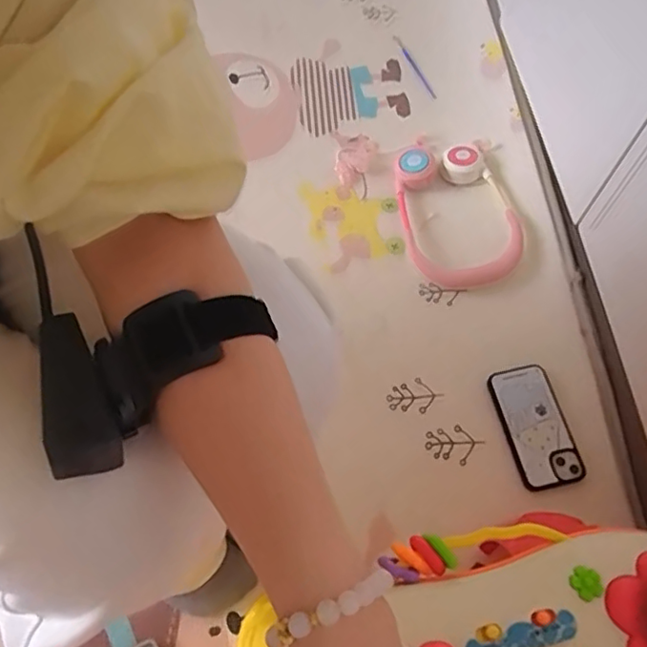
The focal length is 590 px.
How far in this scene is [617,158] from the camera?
0.732 m

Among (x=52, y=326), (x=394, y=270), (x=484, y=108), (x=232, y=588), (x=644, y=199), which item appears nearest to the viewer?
(x=52, y=326)

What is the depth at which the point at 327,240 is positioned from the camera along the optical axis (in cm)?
86.2

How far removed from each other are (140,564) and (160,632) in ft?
1.325

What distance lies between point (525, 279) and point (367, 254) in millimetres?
222

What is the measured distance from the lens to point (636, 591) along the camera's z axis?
1.188 feet

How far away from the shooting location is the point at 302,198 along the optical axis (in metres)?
0.887

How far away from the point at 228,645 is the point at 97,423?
18.60 inches

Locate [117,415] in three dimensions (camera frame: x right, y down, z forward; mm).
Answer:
(-88, 40, 253)

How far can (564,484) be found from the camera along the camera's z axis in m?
0.691

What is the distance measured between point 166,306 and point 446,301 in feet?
2.008

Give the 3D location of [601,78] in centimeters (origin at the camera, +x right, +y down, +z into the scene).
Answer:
(36.2, -31.9, 76.7)

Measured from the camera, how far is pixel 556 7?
905 mm

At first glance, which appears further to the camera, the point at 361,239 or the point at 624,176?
the point at 361,239

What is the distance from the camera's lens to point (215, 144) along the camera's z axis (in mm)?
244

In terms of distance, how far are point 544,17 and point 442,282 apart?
0.474 metres

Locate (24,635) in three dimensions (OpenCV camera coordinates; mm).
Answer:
(-167, 174, 329)

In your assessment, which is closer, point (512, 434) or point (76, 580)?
point (76, 580)

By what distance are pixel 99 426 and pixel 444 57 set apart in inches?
38.77

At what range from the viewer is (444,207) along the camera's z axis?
2.941 feet

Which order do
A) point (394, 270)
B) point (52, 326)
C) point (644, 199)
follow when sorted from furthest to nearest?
point (394, 270), point (644, 199), point (52, 326)

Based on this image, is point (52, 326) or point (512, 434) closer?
point (52, 326)

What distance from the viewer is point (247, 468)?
0.766 ft
